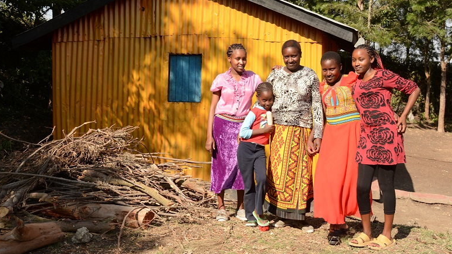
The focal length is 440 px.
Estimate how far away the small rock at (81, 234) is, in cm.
452.7
